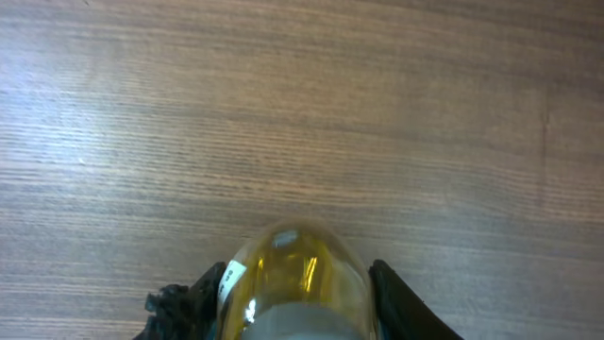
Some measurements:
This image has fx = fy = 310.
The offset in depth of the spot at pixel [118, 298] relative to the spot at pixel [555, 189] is -36 mm.
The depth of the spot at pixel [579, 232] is 225 mm.
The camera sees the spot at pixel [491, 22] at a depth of 238 mm.
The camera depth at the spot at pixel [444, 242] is 214 mm.
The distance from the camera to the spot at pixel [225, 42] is 216 mm.
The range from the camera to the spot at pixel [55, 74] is 203 mm.
